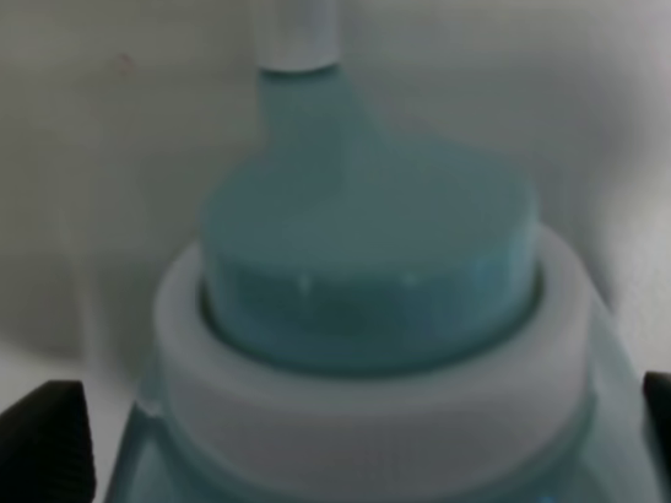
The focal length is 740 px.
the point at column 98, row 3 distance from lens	106 millimetres
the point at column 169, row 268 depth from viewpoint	129 millimetres
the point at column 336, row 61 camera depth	111 millimetres
